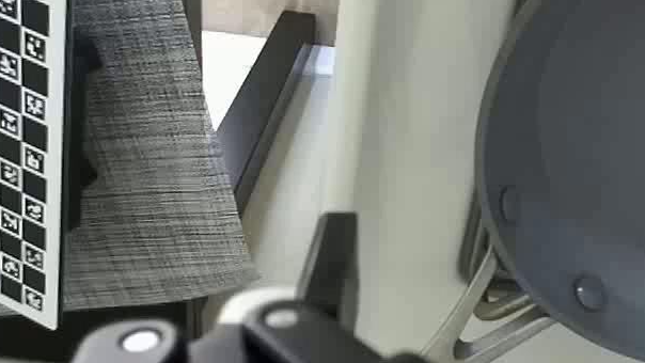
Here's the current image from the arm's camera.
Operator: In terms of distance to the camera, which is greater: pixel (561, 20) or pixel (224, 204)? Return JSON.
Robot: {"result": "pixel (224, 204)"}
Operator: From where the camera sits, does pixel (272, 61) lie nearer than pixel (627, 96)? Return JSON.
Robot: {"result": false}
Operator: is pixel (460, 167) more distant from the lens than pixel (169, 283)
Return JSON.
Robot: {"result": false}
Operator: Along the viewing direction, how far away is pixel (494, 100) in centimetres? Return JSON.
Robot: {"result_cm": 26}
Operator: If I drew a straight line from pixel (494, 100) to pixel (272, 61), how long would it be in centimetres? Return JSON.
Robot: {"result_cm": 93}
